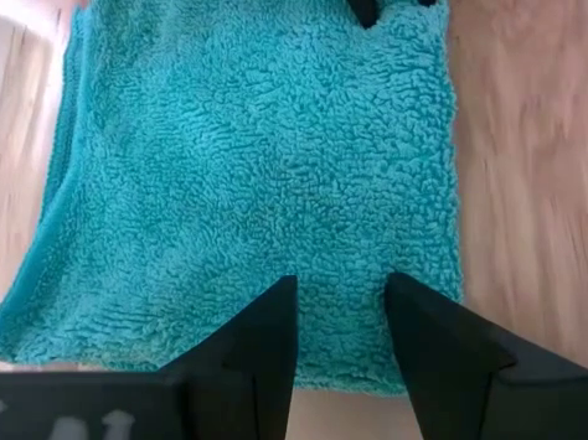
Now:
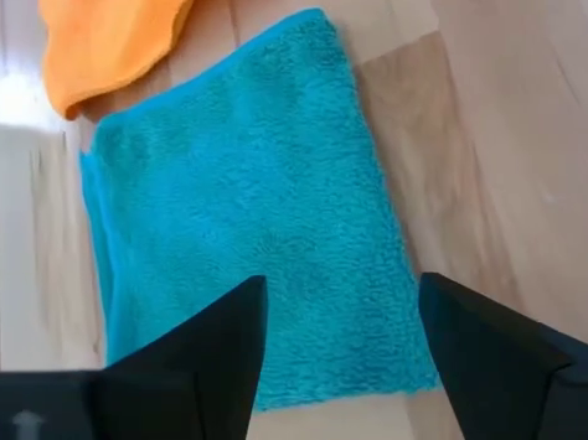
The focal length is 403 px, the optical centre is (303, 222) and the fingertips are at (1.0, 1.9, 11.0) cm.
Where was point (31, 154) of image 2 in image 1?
[13, 34]
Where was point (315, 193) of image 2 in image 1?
[353, 111]
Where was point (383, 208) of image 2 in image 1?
[443, 153]
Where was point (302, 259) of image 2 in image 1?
[311, 195]
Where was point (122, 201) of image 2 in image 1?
[108, 78]
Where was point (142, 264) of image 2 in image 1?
[108, 156]
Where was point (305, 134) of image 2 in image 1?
[365, 43]
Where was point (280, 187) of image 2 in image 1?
[307, 94]
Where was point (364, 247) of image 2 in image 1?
[402, 199]
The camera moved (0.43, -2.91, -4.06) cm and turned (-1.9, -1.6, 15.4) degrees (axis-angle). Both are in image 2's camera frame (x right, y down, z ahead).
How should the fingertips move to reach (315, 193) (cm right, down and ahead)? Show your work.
Same point in image 1: (353, 111)
Lens distortion: small
With the camera's turn undone = (353, 111) rotated by (1.9, 1.6, -15.4) degrees = (331, 85)
Shift in y = 85 - 193 = -108 px
Pixels from centre = 85 - 222 = -137 px
Depth = (focal length * move down - pixels from centre * move ahead) / shift = (403 * (-2.91) - (-137) * (-4.06)) / (-108) = (-1172.73 - 556.22) / (-108) = -1728.95 / (-108) = 16.0 cm
Right of the camera = (x - centre x) * depth / focal length = (315 - 303) * 16.0 / 403 = 0.5 cm
Down from the camera = (y - centre y) * depth / focal length = (193 - 222) * 16.0 / 403 = -1.2 cm
From the fingertips = (right, down, depth) - fingertips = (0.5, -1.2, 16.0) - (1.0, 1.9, 11.0) = (-0.5, -3.1, 5.0) cm
Between the fingers? no
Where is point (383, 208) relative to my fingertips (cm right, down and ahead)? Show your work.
Same point in image 1: (443, 153)
Lens distortion: small
With the camera's turn undone = (443, 153) rotated by (1.9, 1.6, -15.4) degrees = (431, 102)
Shift in y = 102 - 208 = -106 px
Pixels from centre = 102 - 222 = -120 px
Depth = (focal length * move down - pixels from centre * move ahead) / shift = (403 * (-2.91) - (-120) * (-4.06)) / (-106) = (-1172.73 - 487.2) / (-106) = -1659.93 / (-106) = 15.7 cm
Right of the camera = (x - centre x) * depth / focal length = (383 - 303) * 15.7 / 403 = 3.1 cm
Down from the camera = (y - centre y) * depth / focal length = (208 - 222) * 15.7 / 403 = -0.5 cm
From the fingertips = (right, down, depth) - fingertips = (3.1, -0.5, 15.7) - (1.0, 1.9, 11.0) = (2.1, -2.4, 4.7) cm
Between the fingers? no
